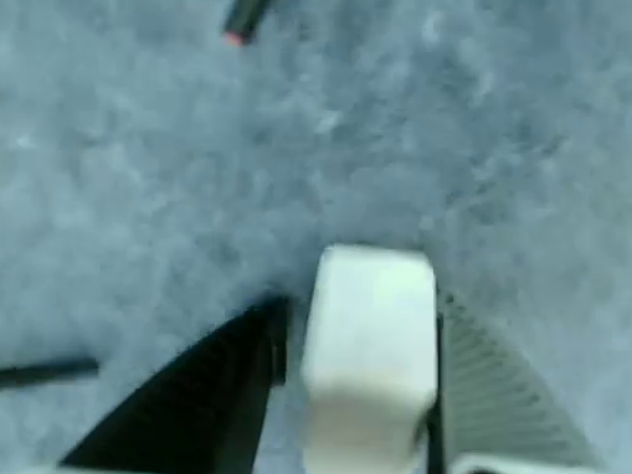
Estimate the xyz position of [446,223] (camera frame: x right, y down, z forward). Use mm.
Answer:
(24, -2, 103)

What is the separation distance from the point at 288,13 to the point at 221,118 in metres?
0.02

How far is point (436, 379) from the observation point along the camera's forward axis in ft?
0.32

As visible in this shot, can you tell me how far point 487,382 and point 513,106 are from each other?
48 millimetres

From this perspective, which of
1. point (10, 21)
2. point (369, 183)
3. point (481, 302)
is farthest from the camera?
point (481, 302)

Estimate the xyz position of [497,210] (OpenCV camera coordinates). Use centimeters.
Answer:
(3.3, -0.5, 10.3)

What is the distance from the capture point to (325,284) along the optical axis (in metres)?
0.10

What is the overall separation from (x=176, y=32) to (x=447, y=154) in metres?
0.05

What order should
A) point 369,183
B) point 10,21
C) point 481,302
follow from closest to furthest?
point 10,21, point 369,183, point 481,302

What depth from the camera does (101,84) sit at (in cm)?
7.8

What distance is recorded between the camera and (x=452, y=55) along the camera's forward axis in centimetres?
8.4

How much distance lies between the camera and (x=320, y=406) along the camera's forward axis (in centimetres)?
10.1

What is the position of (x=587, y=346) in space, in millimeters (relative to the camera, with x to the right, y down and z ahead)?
(63, 26, 132)

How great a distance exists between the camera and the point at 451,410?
0.305 ft

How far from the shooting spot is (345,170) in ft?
0.31

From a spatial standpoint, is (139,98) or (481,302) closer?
(139,98)

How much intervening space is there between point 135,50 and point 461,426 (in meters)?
0.07

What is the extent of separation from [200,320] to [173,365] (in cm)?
1.0

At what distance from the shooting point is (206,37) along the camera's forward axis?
7.7cm

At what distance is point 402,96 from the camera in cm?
8.7

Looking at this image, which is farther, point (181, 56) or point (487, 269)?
point (487, 269)

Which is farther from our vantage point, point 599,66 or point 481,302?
point 481,302

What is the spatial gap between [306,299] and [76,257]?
0.04 metres
